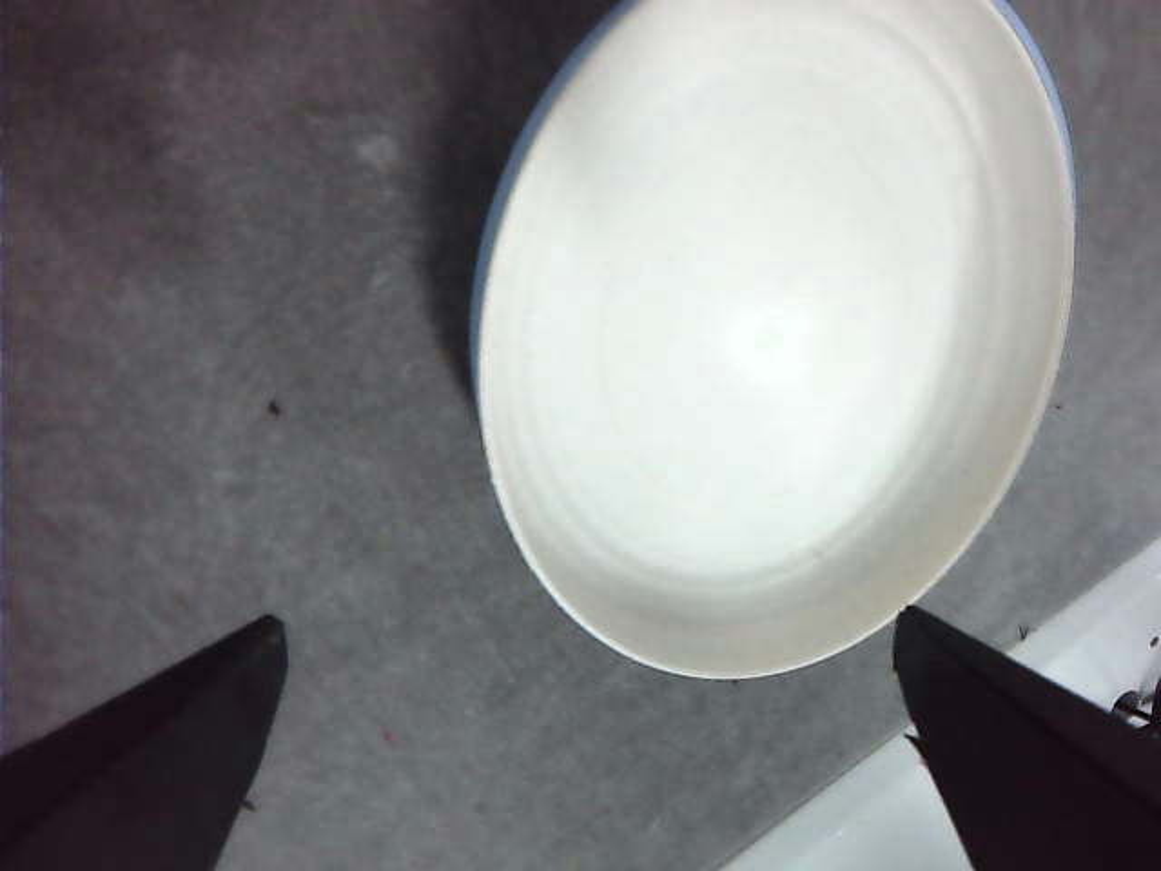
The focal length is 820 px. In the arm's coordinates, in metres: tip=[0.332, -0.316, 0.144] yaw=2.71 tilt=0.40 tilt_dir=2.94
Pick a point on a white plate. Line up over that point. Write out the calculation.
White plate: at (775, 262)
Spot straight below the gripper: (433, 437)
Gap right in the image ≈ 0.102 m
Gap up in the image ≈ 0.046 m
Image right, in the arm's axes = (cos(yaw), sin(yaw)) = (cos(2.71), sin(2.71)) = (-0.908, 0.418)
Image up, in the arm's axes = (-sin(yaw), cos(yaw)) = (-0.418, -0.908)
Move = gap right × image right + gap up × image up = 0.102 × (-0.908, 0.418) + 0.046 × (-0.418, -0.908) = (-0.112, 0.001) m
Goal = tip + move = (0.332, -0.316) + (-0.112, 0.001) = (0.220, -0.315) m
Distance to move = √((-0.112)² + 0.001²) = 0.112 m
Lined up to begin with (within 0.02 m)? 0.112 ≥ 0.02, so no
